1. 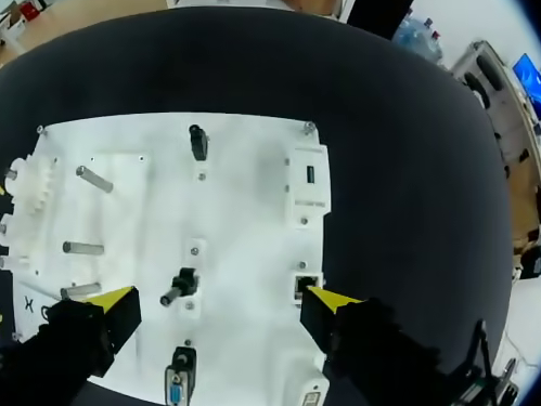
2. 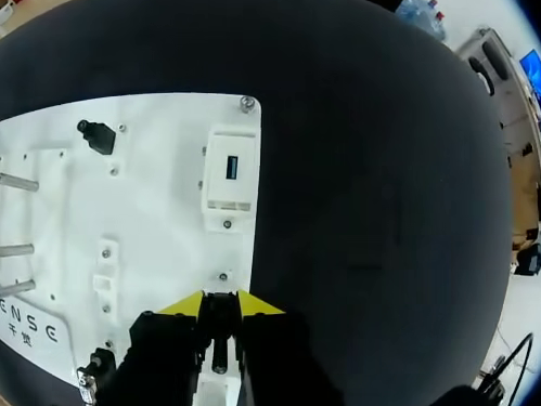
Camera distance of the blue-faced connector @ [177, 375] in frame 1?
9.5 cm

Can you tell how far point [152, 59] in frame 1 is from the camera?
19.5 cm

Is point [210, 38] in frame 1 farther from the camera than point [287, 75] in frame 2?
Yes

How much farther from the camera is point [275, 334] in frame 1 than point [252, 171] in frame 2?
2.9 cm

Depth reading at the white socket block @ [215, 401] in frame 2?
11.3 cm

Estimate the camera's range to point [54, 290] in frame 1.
12.0 cm

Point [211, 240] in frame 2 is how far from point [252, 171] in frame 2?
4.7 cm

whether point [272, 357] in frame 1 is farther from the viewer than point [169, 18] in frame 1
No

